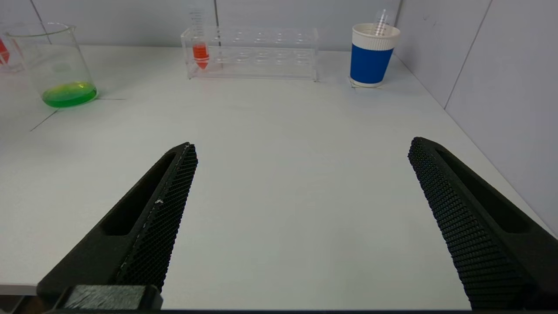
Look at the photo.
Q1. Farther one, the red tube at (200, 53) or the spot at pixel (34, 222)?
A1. The red tube at (200, 53) is deeper.

